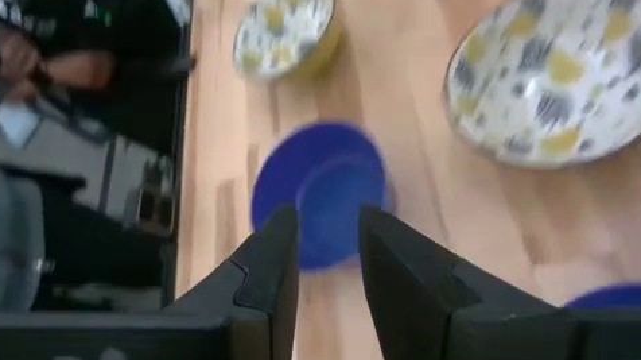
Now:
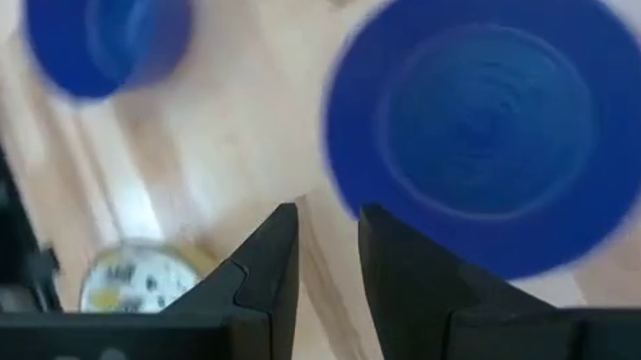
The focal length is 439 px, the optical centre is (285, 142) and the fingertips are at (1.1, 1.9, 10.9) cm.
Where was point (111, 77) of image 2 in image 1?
[303, 250]
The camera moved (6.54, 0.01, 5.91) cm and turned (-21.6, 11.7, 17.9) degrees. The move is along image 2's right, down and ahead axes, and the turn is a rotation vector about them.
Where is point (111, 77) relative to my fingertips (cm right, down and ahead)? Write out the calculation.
Same point in image 1: (303, 250)
Lens distortion: small
Without the rotation = (303, 250) rotated by (21.6, -11.7, -17.9) degrees = (220, 88)
Parallax in x = 220 − 111 = 109 px
Pixels from centre = 220 − 285 = -65 px
Depth = (focal length × move right − pixels from centre × move ahead) ÷ parallax = (439 × 6.54 − (-65) × 5.91) ÷ 109 = (2871.06 − (-384.15)) ÷ 109 = 3255.21 ÷ 109 = 29.9 cm
Right of the camera = (x − centre x) × depth ÷ focal length = (111 − 285) × 29.9 ÷ 439 = -11.9 cm
Down from the camera = (y − centre y) × depth ÷ focal length = (77 − 142) × 29.9 ÷ 439 = -4.4 cm
From the fingertips = (right, down, depth) − fingertips = (-11.9, -4.4, 29.9) − (1.1, 1.9, 10.9) = (-13.0, -6.3, 19.0) cm
Between the fingers? no
